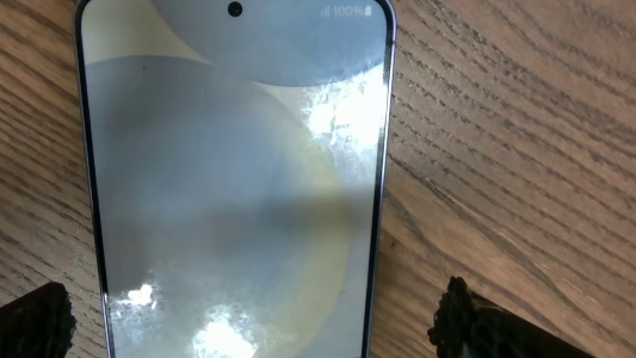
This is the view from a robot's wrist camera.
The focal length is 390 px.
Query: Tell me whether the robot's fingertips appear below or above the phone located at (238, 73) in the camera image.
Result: The robot's fingertips appear below the phone located at (238, 73) in the camera image.
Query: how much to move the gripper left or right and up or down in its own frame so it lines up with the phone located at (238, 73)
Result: Move the gripper 0.5 cm to the left and 5.2 cm up.
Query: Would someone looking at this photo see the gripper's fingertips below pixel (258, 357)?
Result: No.
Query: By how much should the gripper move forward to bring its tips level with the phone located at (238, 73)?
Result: 2.1 cm along the approach axis.
